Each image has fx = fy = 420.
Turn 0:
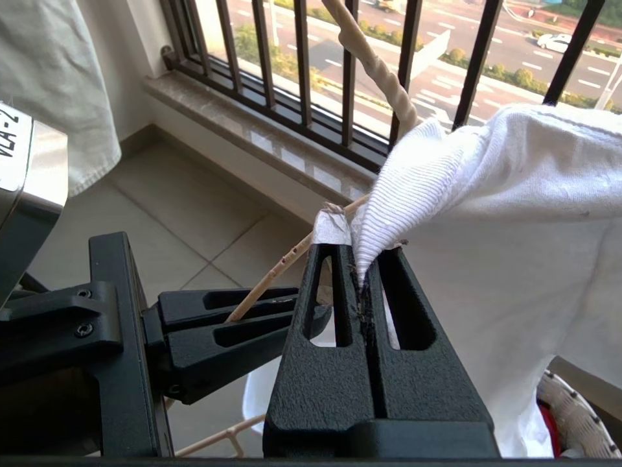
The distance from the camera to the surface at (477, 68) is 0.71 metres.
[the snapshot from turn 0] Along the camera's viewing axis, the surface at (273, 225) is 1.32 metres out.
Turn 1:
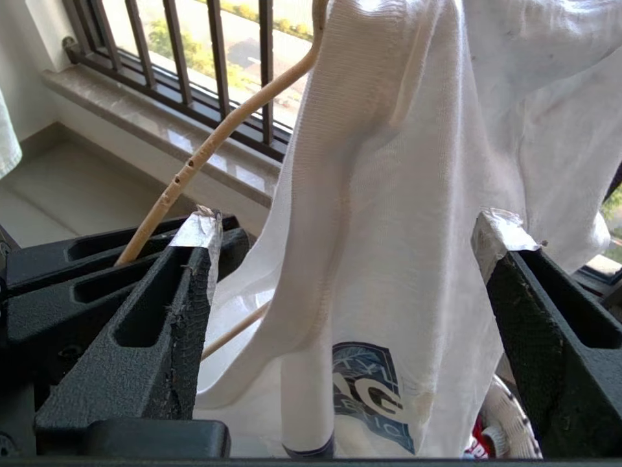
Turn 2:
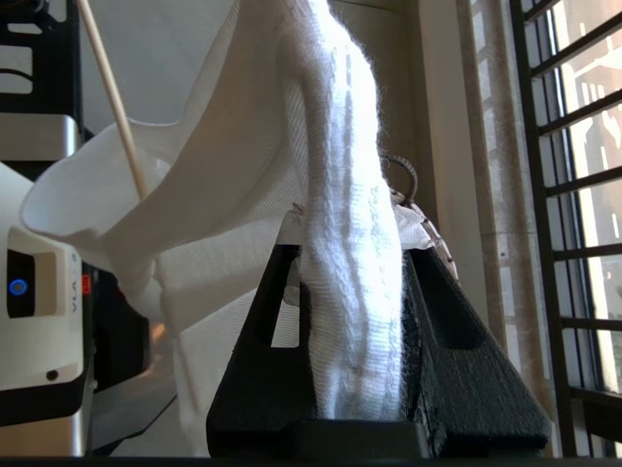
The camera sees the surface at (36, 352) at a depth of 0.34 metres.
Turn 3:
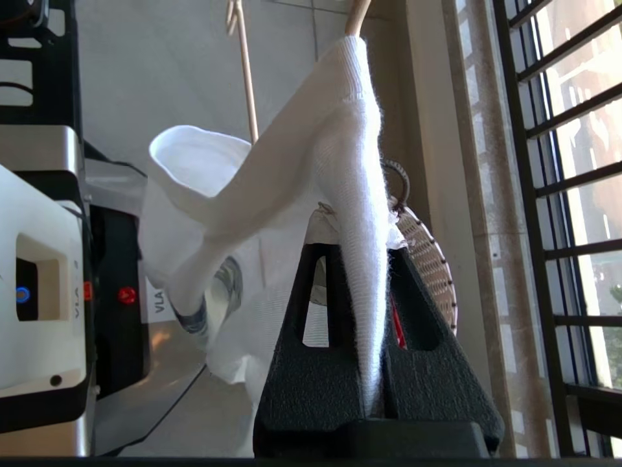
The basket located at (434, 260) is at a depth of 0.76 metres.
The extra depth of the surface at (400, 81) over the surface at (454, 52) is 0.24 metres.
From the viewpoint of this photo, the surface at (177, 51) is 1.02 metres away.
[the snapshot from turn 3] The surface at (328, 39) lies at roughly 1.18 metres from the camera.
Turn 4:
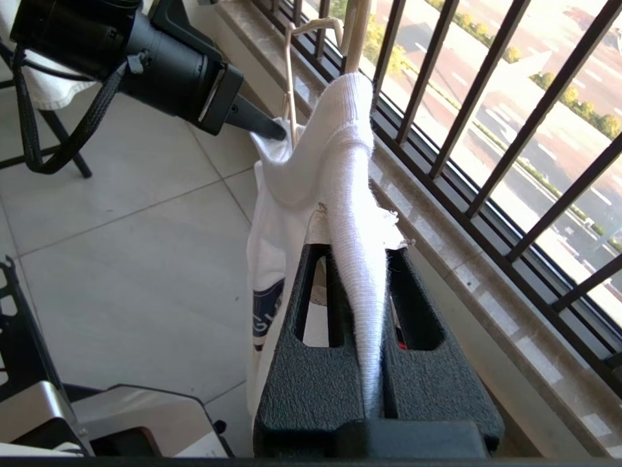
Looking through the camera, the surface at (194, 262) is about 1.18 metres away.
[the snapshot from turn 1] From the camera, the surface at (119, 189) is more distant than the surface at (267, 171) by 0.31 metres.
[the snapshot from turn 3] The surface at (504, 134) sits 0.94 metres from the camera.
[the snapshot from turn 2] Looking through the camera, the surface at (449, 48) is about 1.02 metres away.
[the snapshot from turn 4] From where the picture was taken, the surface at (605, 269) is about 0.70 metres away.
